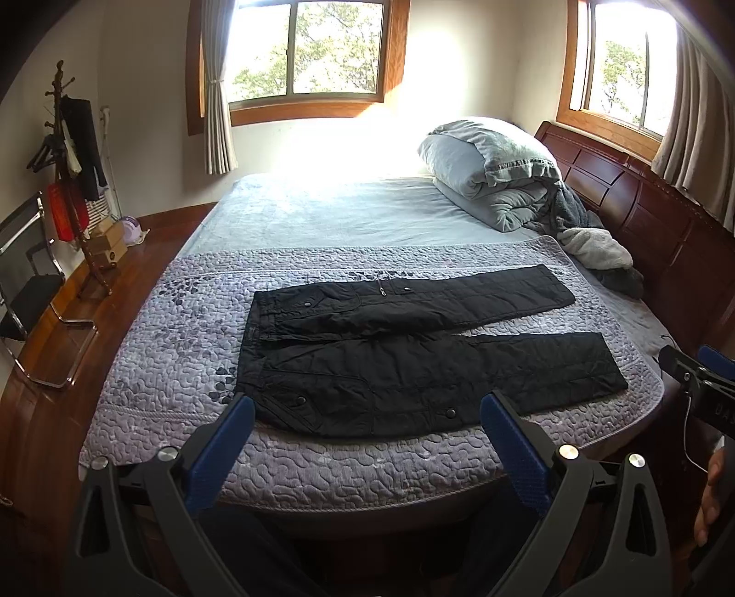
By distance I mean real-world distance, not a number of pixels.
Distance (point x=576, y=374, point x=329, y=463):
0.590m
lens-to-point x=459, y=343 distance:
0.598m
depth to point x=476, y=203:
1.157m
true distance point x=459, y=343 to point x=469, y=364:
0.058m
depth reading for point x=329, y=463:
0.404m
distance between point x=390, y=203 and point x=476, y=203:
0.408m
